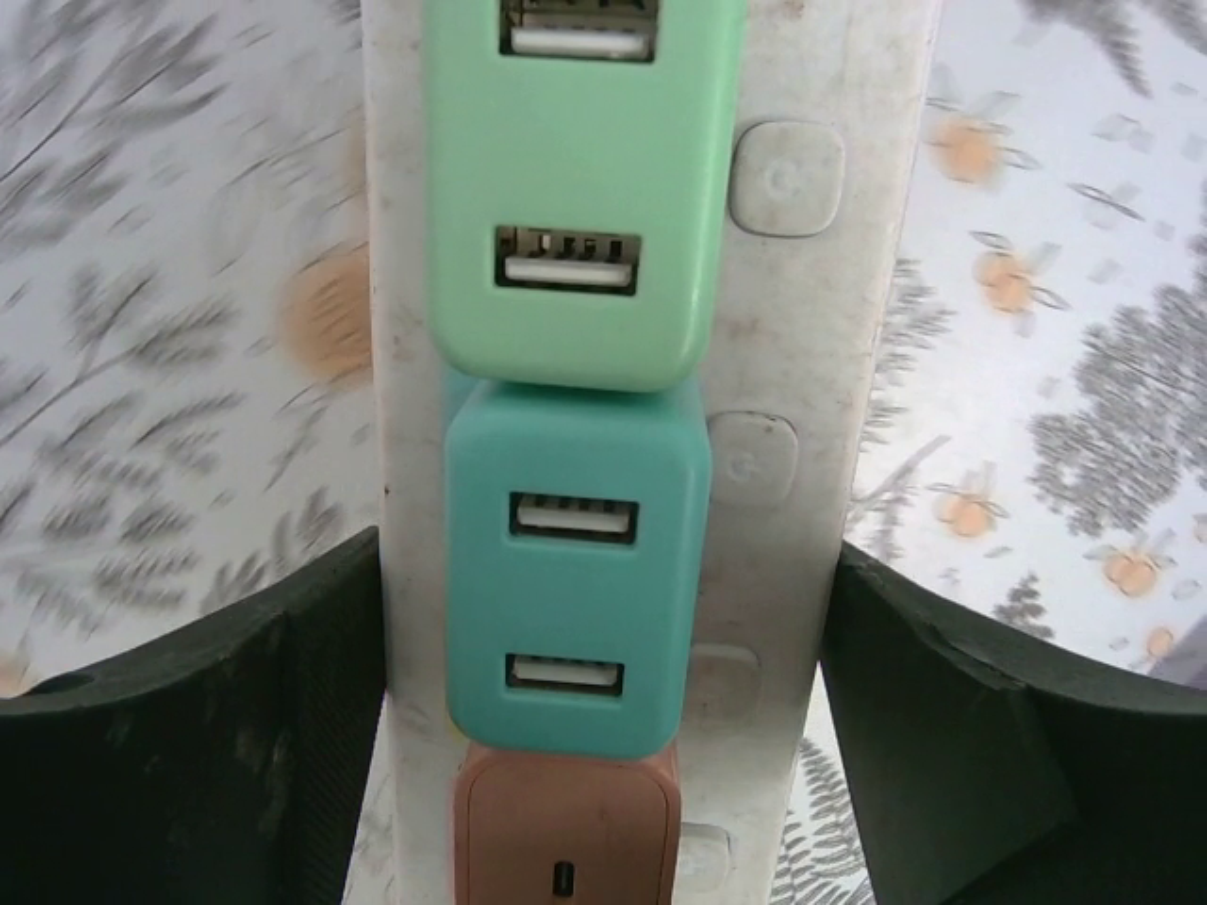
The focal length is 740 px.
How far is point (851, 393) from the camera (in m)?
0.113
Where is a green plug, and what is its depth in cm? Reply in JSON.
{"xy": [576, 189], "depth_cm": 6.2}
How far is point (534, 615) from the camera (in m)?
0.075
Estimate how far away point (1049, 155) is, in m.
0.187
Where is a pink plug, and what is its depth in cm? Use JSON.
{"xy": [568, 839], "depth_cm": 8.9}
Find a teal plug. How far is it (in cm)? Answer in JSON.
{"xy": [576, 568], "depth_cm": 7.3}
